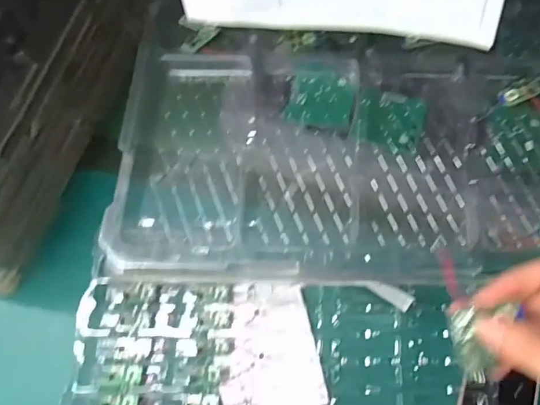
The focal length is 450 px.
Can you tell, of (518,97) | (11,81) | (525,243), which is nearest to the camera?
(525,243)

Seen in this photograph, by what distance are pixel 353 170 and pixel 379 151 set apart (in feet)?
0.095

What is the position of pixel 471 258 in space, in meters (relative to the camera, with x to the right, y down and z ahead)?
(0.161, 0.046, 0.343)

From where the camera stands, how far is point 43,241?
0.591m

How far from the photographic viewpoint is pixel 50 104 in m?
0.542

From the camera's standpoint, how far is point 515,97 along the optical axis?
374 millimetres

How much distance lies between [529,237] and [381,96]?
180 millimetres

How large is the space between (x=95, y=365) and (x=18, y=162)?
223 mm

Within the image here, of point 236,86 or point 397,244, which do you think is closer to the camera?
point 397,244

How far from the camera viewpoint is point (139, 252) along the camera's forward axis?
38.0cm

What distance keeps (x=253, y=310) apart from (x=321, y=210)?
0.606 ft

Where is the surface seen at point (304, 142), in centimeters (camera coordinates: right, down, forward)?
(3.2, -5.3, 39.9)

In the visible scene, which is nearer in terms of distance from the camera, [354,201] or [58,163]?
[354,201]

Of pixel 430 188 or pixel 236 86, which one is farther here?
pixel 236 86

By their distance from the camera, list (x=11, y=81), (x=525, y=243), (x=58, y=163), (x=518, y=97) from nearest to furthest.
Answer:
(x=525, y=243)
(x=518, y=97)
(x=11, y=81)
(x=58, y=163)

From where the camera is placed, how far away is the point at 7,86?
0.500 m

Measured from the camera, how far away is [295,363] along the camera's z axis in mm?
490

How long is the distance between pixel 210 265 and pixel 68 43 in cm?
33.2

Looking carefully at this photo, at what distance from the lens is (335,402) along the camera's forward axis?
471 millimetres

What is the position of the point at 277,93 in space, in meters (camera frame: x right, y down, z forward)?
(0.009, -0.100, 0.418)

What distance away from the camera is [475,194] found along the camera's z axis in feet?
1.172

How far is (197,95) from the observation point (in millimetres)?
430

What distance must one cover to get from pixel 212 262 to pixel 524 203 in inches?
10.15
